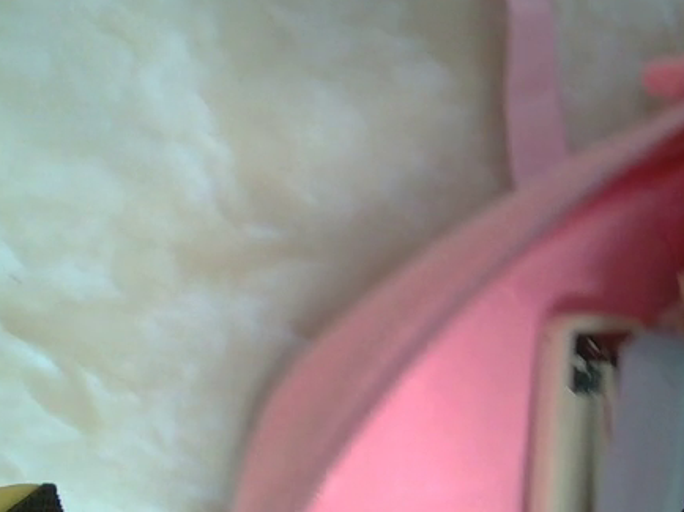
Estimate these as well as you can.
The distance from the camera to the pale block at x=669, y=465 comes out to 6.1 inches.
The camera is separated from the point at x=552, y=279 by 8.6 inches.
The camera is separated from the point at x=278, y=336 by 8.9 inches.
